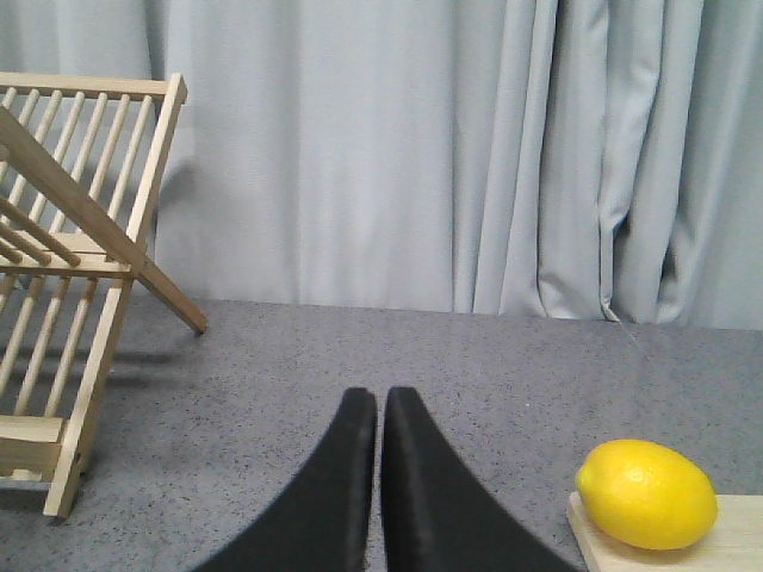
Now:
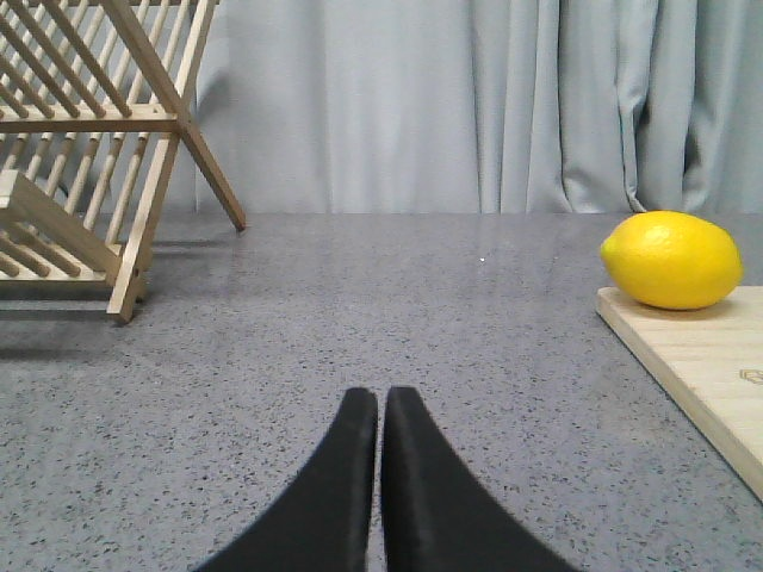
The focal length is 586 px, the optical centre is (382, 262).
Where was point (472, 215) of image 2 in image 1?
[444, 315]
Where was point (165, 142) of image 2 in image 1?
[116, 292]
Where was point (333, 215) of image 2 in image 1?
[300, 307]
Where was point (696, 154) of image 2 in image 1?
[673, 269]
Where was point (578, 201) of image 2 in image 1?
[553, 305]
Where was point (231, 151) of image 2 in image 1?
[194, 239]
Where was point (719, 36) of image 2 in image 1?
[706, 158]
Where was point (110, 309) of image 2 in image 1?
[47, 508]
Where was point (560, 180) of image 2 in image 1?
[536, 283]
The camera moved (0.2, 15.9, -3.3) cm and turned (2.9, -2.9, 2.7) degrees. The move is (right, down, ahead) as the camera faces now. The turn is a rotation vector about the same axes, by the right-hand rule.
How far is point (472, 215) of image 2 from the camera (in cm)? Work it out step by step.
In image 1: (444, 315)
Lens distortion: small
Without the rotation = (444, 315) rotated by (-2.9, 2.9, -2.7) degrees = (478, 342)
Shift in y = 342 - 215 = 127 px
Pixels from centre = 342 - 262 = 80 px
Depth = (focal length · move down - pixels from centre · move ahead) / shift = (586 · 15.9 - 80 · (-3.3)) / 127 = (9317.4 - (-264)) / 127 = 9581.4 / 127 = 75.4 cm
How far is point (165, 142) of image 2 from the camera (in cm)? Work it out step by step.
In image 1: (116, 292)
Lens distortion: small
Without the rotation = (116, 292) rotated by (-2.9, 2.9, -2.7) degrees = (152, 333)
Shift in y = 333 - 142 = 191 px
Pixels from centre = 333 - 262 = 71 px
Depth = (focal length · move down - pixels from centre · move ahead) / shift = (586 · 15.9 - 71 · (-3.3)) / 191 = (9317.4 - (-234.3)) / 191 = 9551.7 / 191 = 50.0 cm
